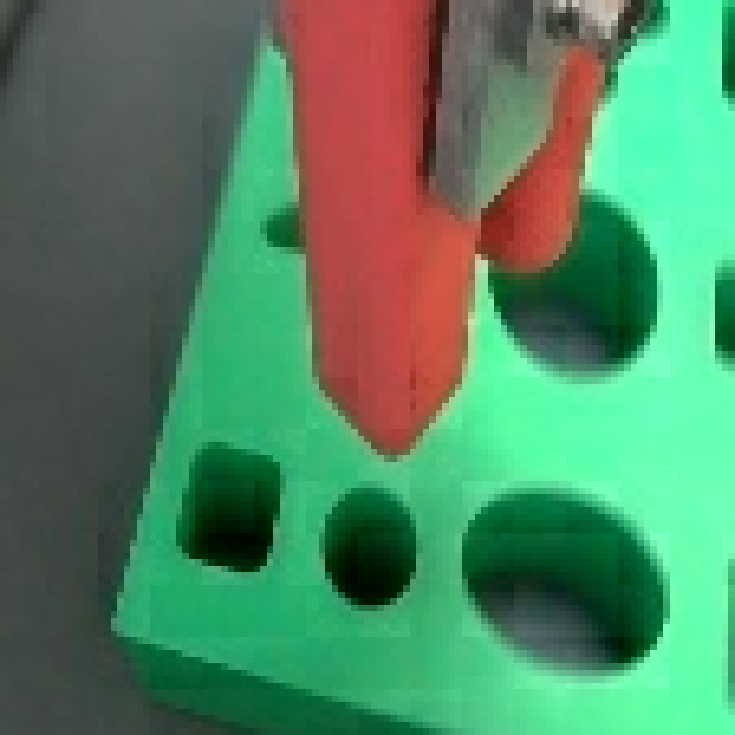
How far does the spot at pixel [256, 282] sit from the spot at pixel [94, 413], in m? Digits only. 0.078
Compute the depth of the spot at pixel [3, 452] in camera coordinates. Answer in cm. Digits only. 34.6
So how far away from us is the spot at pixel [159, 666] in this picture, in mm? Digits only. 286
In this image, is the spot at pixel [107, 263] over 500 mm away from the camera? no
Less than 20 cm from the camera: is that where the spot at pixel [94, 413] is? no
